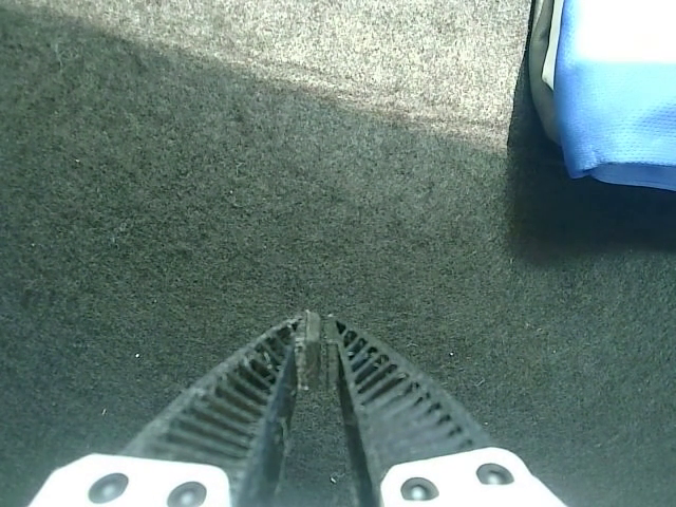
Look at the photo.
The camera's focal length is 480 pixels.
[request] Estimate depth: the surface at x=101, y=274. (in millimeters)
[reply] 189
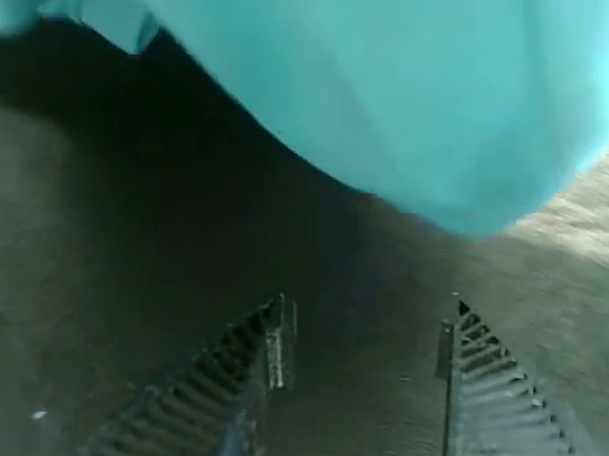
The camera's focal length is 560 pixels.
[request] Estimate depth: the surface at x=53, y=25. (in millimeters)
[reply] 216
